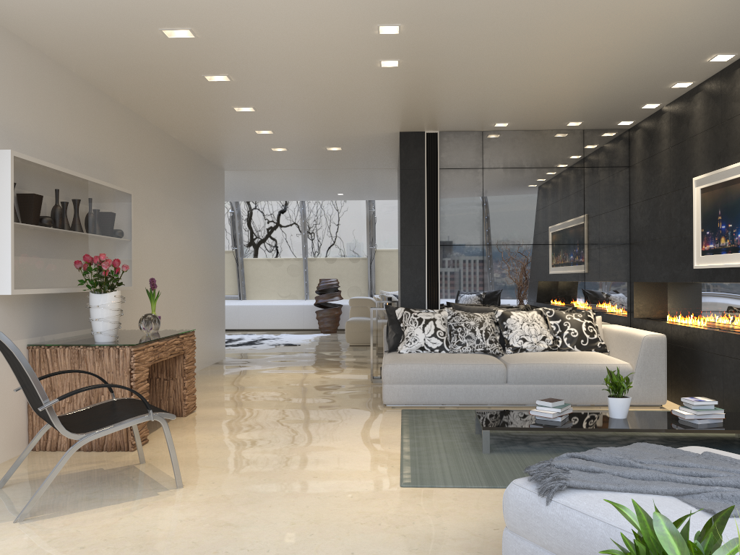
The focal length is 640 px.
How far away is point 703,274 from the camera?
18.2 feet

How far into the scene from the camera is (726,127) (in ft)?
16.9

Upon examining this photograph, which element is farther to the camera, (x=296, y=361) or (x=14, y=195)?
(x=296, y=361)

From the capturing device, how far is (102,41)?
4.55m

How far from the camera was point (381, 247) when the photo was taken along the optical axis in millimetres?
15176

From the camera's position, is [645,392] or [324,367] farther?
[324,367]

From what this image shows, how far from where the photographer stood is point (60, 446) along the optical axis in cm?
452

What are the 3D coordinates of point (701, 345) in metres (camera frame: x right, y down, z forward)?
(2.90, 0.59, 5.60)

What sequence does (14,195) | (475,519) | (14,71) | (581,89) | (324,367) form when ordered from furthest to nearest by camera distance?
(324,367) → (581,89) → (14,71) → (14,195) → (475,519)

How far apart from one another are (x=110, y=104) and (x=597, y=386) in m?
5.18

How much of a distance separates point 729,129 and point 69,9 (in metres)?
4.90

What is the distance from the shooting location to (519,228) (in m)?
7.32

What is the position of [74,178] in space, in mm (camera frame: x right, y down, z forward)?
(-2253, -756, 4878)

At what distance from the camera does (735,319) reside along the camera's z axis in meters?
5.74

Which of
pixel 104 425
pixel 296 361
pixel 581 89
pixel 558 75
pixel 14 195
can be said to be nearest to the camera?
pixel 104 425

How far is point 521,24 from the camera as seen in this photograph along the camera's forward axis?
14.0ft

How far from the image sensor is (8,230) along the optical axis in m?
4.07

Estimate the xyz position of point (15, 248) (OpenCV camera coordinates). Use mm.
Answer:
(-2276, -183, 4116)

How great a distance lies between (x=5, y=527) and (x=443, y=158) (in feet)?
18.4

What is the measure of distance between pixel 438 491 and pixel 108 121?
4435 millimetres

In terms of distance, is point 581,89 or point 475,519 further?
point 581,89

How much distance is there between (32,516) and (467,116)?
17.3ft

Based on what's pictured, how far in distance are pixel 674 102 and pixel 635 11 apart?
7.75 feet
